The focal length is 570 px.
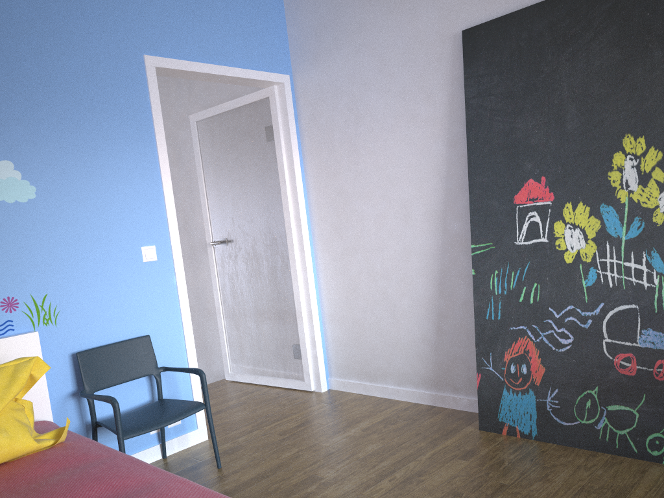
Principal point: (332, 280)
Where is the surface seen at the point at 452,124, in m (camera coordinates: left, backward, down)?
(-0.64, -3.03, -0.82)

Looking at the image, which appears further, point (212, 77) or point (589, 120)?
point (212, 77)

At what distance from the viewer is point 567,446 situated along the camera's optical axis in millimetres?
2620

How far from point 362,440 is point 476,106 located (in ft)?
5.86

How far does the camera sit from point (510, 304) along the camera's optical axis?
2.77 metres

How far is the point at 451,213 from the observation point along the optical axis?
10.2ft

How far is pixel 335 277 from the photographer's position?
3797 millimetres

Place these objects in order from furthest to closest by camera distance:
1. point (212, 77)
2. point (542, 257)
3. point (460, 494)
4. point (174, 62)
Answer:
point (212, 77) → point (174, 62) → point (542, 257) → point (460, 494)

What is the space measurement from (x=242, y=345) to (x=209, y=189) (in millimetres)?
1214

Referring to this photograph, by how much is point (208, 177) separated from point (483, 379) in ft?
8.42

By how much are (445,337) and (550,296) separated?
0.76 meters

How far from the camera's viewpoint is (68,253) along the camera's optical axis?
2.74 metres

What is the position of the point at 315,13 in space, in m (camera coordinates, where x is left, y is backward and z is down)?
(0.10, -3.57, -1.66)

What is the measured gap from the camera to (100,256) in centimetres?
285

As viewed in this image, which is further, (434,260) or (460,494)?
(434,260)

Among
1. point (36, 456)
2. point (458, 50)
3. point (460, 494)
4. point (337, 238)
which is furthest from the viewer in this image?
point (337, 238)

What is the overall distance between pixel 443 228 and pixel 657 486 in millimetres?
1584

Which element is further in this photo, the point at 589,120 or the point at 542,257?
the point at 542,257

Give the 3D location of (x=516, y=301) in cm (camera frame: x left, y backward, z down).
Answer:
(-88, -275, 10)

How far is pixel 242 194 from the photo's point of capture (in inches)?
162

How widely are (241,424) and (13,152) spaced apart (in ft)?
6.25

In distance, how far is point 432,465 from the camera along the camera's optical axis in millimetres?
2588

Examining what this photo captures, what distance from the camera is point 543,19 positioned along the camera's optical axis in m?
2.59
